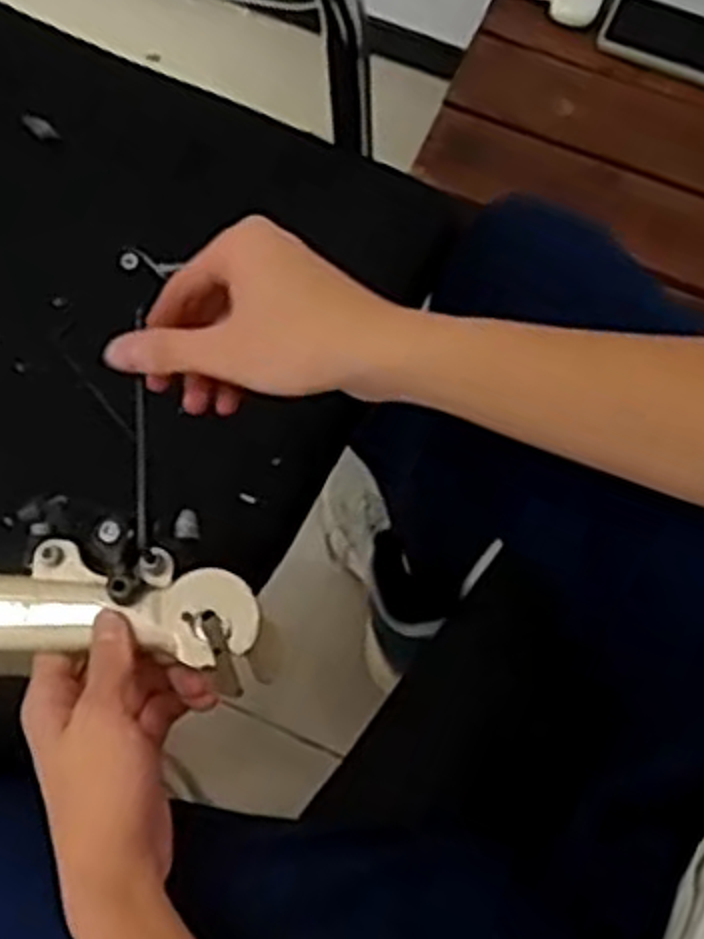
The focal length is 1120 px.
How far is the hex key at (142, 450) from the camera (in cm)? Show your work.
Edges: (144, 308), (142, 561)
Actual span ≈ 12.2 cm
Span in the image = sqrt((144 - 142)^2 + (561 - 308)^2) = 253 px
Depth = focal length * actual span / span in the image = 1120 * 12.2 / 253 = 54.0 cm
